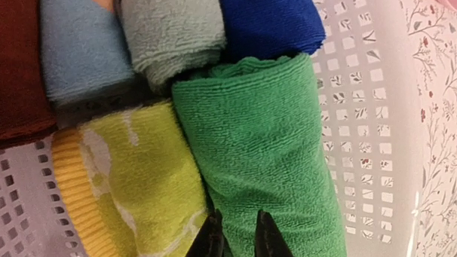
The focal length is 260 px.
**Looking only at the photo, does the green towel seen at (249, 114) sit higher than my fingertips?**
Yes.

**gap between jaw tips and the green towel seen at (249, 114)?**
I estimate 45 mm.

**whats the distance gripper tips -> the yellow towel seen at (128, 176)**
Around 54 mm to the yellow towel seen at (128, 176).

